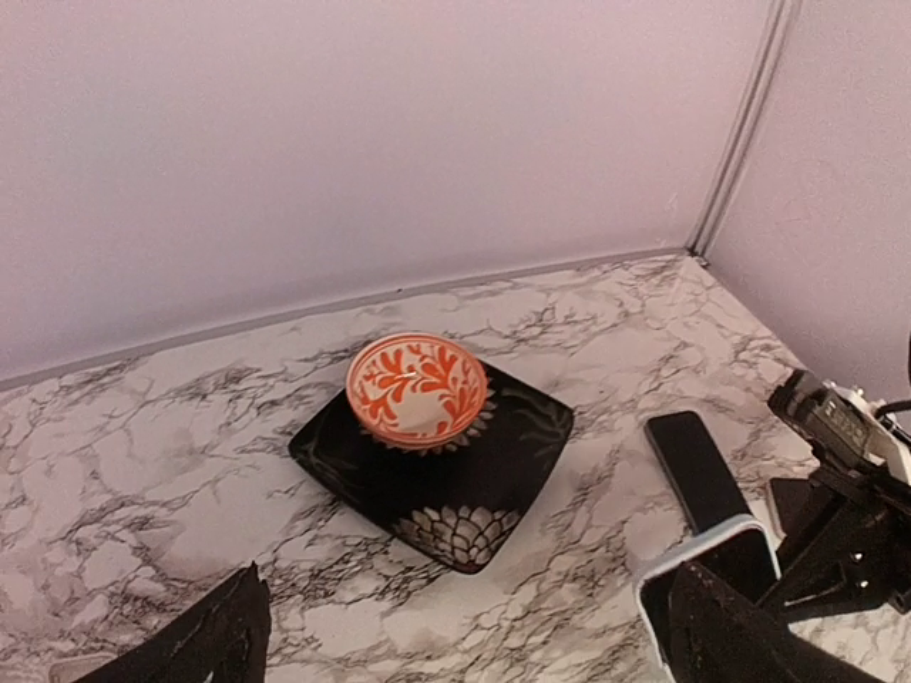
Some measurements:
To line the phone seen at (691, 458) up with the gripper, the robot's other arm would have to move it in this image to the left.
For the phone to get to the floral plate seen at (453, 498), it must be dragged across the image to the left.
